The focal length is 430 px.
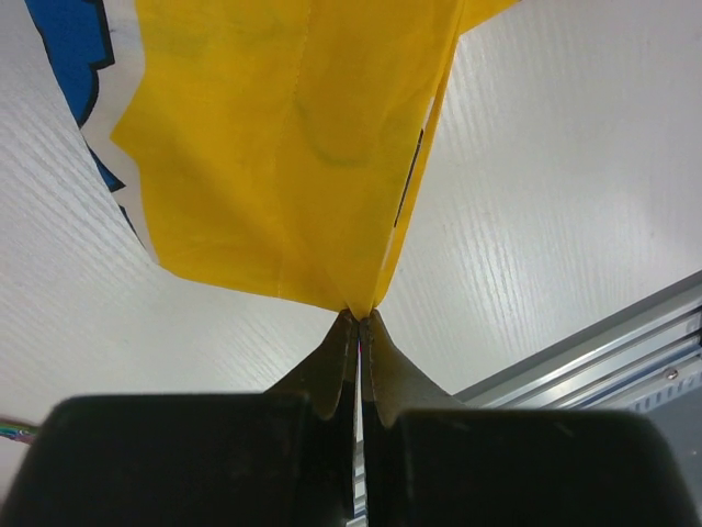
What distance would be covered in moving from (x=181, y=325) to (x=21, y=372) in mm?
78

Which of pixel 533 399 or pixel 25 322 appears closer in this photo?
pixel 25 322

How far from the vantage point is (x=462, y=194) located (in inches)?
8.29

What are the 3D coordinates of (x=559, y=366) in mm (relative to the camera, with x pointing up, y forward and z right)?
(-77, 321, 153)

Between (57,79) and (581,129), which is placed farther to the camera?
(581,129)

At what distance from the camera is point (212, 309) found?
0.690 ft

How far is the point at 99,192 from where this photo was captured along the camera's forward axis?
16.6 centimetres

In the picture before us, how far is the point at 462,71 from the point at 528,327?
0.18 metres

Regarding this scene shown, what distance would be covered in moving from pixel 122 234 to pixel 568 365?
309mm

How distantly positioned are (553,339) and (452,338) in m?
0.08

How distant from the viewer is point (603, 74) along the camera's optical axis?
7.58 inches

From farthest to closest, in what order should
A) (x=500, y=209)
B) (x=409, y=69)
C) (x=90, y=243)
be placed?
(x=500, y=209), (x=90, y=243), (x=409, y=69)

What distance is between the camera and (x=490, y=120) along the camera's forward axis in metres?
0.19

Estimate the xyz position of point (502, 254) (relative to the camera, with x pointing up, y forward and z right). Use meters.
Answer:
(0.006, 0.240, 0.082)

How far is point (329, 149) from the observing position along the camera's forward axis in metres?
0.15

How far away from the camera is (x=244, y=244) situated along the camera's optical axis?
0.17 meters

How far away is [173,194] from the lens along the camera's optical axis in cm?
16.3

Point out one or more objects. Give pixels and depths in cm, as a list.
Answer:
- tabletop [548,198]: 22.6 cm
- cloth [285,143]: 15.9 cm
